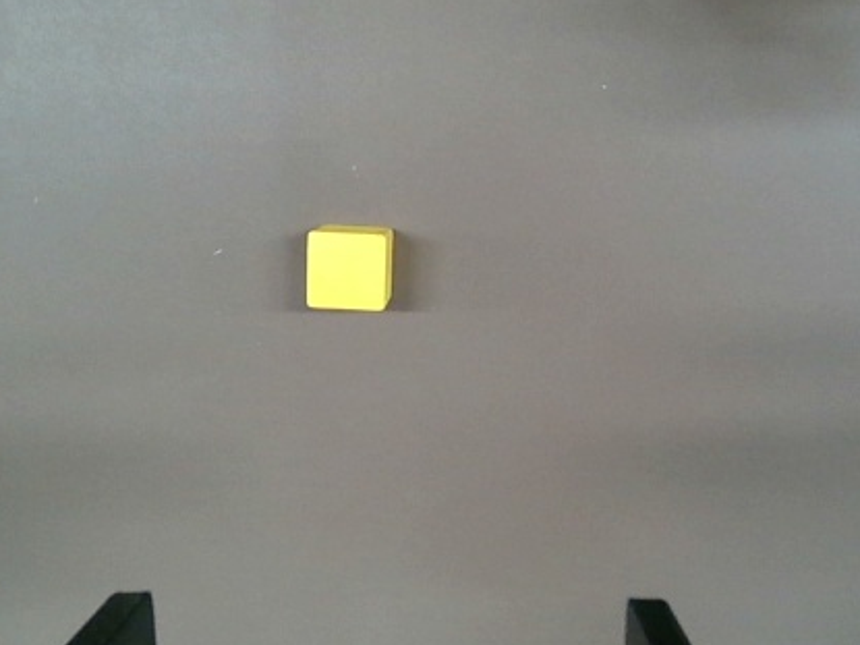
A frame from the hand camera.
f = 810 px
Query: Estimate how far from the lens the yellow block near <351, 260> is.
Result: Depth: 51.1 centimeters.
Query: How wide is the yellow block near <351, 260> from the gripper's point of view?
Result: 5.4 centimeters
